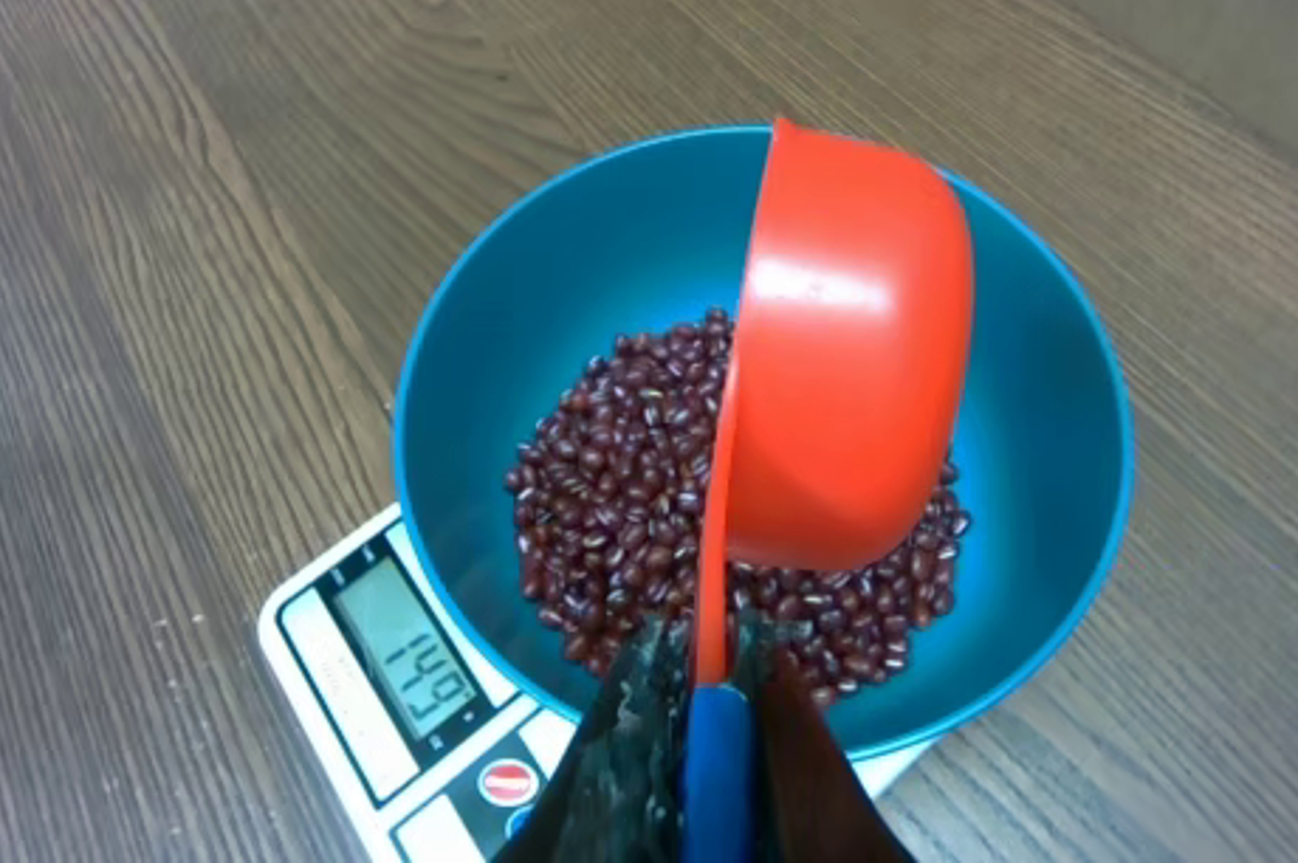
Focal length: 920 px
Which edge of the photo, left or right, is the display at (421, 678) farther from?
right

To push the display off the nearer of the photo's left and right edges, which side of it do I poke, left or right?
right

